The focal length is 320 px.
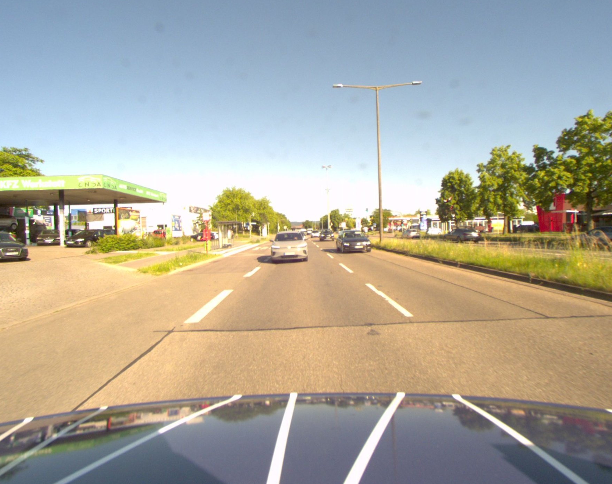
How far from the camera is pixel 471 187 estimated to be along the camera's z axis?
5111 centimetres

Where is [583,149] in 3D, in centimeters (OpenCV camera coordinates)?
(2436, -816, 2872)

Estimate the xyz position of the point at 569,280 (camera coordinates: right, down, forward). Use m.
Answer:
(5.76, 0.84, 7.21)

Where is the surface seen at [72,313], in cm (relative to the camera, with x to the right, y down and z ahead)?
(-547, 167, 724)

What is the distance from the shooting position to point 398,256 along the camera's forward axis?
17.0 meters

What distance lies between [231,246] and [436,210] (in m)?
37.5

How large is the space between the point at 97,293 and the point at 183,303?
3585 millimetres

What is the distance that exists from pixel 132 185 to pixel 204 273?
760 inches

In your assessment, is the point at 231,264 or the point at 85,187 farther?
the point at 85,187

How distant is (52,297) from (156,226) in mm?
50912

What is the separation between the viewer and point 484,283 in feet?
28.7

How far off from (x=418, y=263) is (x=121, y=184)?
82.0ft

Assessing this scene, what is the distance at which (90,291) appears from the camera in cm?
968

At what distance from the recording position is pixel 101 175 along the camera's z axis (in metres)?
23.8

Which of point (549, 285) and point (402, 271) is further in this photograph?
point (402, 271)

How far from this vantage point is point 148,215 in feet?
181

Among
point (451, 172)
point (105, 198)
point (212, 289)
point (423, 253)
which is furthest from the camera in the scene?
point (451, 172)

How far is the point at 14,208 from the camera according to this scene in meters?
36.3

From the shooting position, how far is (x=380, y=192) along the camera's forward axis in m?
23.3

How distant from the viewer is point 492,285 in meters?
8.54

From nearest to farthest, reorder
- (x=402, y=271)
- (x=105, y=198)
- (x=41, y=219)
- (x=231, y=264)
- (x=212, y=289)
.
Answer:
(x=212, y=289)
(x=402, y=271)
(x=231, y=264)
(x=105, y=198)
(x=41, y=219)

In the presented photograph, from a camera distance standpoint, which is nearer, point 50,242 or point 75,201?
point 50,242

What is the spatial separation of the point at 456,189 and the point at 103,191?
51436 millimetres
